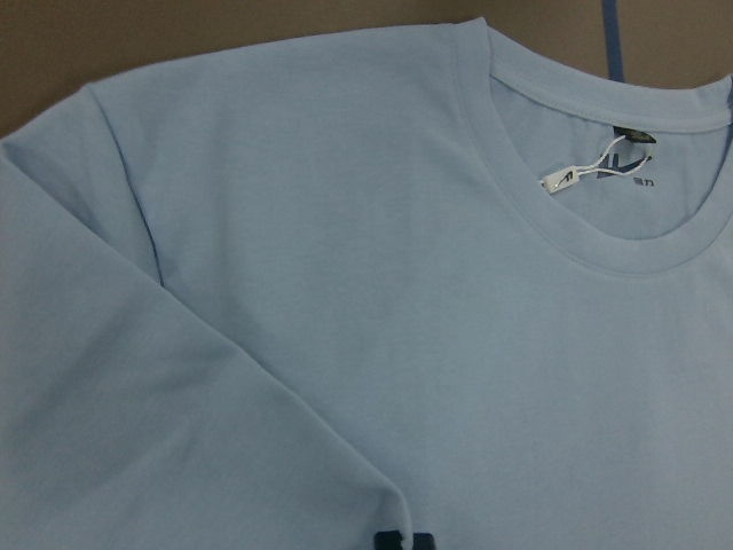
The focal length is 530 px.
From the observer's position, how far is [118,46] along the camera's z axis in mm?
187

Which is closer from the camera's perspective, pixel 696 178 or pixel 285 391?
pixel 285 391

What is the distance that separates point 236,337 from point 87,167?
2.97 inches

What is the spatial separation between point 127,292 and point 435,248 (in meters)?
0.118

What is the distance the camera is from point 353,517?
0.184 meters

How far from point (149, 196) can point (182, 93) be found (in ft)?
0.133

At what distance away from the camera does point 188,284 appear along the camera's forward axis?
0.184 m

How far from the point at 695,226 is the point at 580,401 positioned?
119 mm

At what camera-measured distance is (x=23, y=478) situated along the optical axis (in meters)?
0.159

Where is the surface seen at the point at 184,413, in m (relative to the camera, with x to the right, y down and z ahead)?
(-0.061, 0.045, 0.177)

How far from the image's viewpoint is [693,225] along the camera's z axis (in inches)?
10.84

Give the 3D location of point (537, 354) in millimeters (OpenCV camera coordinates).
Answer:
(74, 33, 230)

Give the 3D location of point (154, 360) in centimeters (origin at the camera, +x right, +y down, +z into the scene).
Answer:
(-7.0, 2.7, 17.5)

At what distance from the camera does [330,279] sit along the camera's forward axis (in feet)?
0.666

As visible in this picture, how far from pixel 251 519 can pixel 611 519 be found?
0.157 metres

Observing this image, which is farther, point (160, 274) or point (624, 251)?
point (624, 251)

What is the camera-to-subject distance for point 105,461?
0.168m

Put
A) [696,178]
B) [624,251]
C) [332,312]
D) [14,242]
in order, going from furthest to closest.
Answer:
[696,178]
[624,251]
[332,312]
[14,242]

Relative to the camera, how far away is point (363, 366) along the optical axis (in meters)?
0.202

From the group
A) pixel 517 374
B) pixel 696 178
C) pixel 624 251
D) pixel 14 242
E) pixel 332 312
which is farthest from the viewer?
pixel 696 178

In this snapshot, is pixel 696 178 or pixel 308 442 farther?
pixel 696 178

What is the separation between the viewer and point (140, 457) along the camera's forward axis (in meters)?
0.171

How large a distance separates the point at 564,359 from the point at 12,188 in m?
0.220
